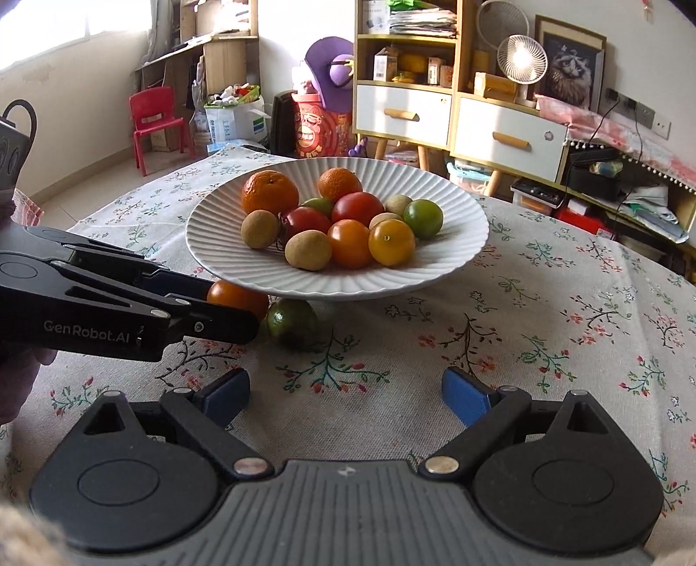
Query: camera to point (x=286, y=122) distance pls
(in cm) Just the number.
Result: 126.1
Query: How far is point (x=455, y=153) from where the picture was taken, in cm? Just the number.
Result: 97.8
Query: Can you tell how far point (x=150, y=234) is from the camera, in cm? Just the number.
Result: 27.4
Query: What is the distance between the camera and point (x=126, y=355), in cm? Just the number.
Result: 9.7
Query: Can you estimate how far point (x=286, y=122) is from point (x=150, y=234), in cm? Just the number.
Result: 121.3
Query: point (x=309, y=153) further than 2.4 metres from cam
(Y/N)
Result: N
